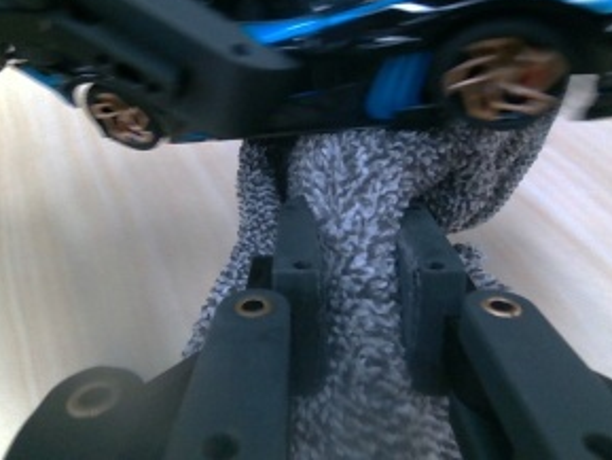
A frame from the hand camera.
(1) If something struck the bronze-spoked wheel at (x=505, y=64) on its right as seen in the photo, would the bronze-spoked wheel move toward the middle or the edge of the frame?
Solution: the middle
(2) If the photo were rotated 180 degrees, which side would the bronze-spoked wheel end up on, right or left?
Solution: left
